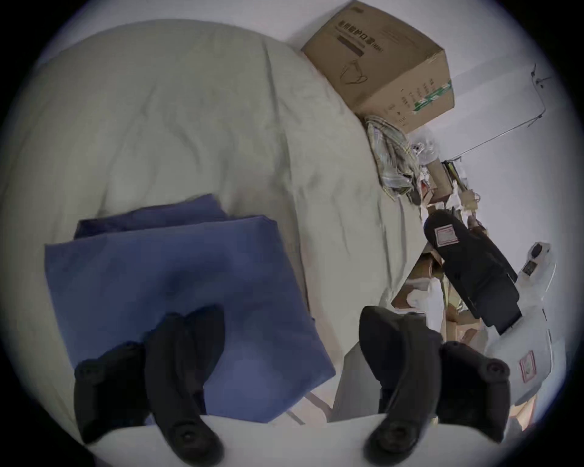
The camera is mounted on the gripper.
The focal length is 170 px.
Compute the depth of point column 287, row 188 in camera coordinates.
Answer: Approximately 21.7 cm
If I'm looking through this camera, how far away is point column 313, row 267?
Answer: Approximately 20.7 cm
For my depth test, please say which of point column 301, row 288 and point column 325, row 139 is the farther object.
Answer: Point column 325, row 139
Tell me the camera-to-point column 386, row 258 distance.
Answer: Approximately 31.8 cm
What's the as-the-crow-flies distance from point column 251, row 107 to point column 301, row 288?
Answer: Approximately 27.9 cm
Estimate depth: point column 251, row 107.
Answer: Approximately 22.5 cm
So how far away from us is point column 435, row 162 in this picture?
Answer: Approximately 111.4 cm
